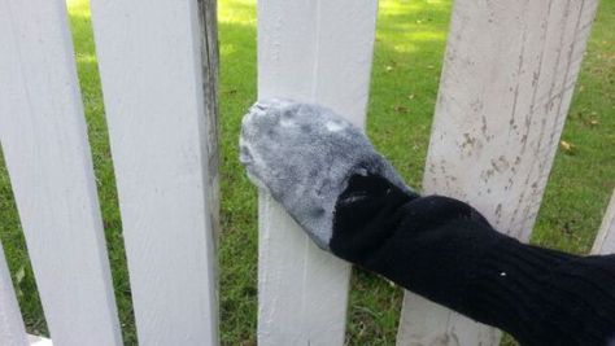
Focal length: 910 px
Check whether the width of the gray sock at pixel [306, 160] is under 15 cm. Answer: Yes.
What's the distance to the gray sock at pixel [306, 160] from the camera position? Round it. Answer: Approximately 70 cm.
